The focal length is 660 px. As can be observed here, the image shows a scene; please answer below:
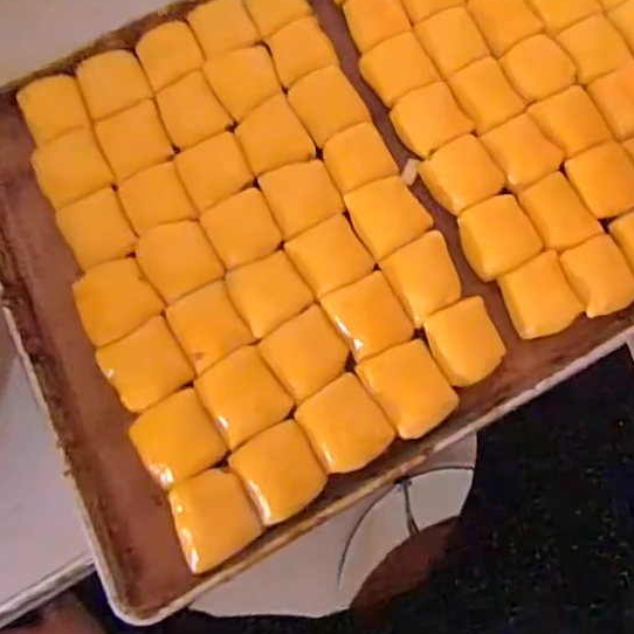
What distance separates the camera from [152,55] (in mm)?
529

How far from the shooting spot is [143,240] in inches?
19.94

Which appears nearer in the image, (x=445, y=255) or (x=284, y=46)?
(x=445, y=255)

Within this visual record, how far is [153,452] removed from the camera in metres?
0.47

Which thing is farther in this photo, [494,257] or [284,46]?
[284,46]

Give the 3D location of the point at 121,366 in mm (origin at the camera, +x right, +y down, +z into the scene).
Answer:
(-130, 30, 481)

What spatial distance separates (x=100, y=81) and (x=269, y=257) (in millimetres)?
205

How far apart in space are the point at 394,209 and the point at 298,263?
3.18 inches

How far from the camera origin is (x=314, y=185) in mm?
494

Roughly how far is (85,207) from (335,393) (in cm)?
23.2

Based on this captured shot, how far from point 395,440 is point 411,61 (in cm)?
28.7

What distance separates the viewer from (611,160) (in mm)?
461

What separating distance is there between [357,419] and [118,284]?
0.20 m

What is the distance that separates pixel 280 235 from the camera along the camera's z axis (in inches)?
19.38

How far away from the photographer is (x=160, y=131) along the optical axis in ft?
1.71

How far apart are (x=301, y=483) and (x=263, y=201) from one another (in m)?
0.20

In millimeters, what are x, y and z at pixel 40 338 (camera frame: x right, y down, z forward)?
(-193, 11, 508)

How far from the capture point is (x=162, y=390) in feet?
1.56

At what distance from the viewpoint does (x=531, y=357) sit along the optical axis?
472 mm

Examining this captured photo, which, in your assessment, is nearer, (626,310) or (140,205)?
(626,310)

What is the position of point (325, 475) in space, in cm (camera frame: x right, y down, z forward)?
(0.8, 10.0, 45.7)
